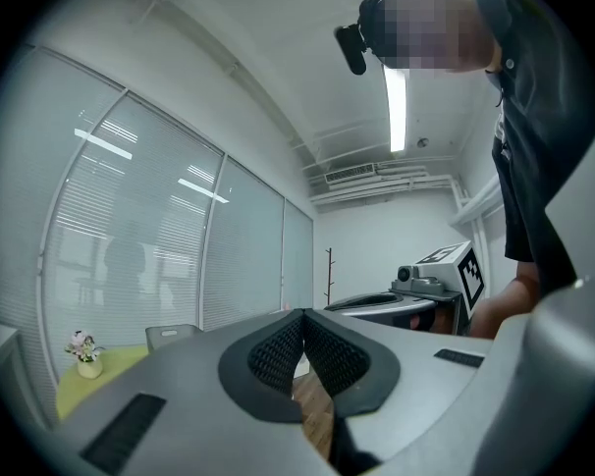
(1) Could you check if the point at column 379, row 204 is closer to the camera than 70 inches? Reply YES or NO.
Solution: NO.
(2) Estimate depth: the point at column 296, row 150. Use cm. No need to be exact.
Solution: 263 centimetres.
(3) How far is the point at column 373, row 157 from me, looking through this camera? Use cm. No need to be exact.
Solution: 251 centimetres.
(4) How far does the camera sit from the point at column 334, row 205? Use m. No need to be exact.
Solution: 3.06 metres.
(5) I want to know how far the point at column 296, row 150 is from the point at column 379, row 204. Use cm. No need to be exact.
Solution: 196 centimetres.
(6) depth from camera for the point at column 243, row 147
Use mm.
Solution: 1533 millimetres.
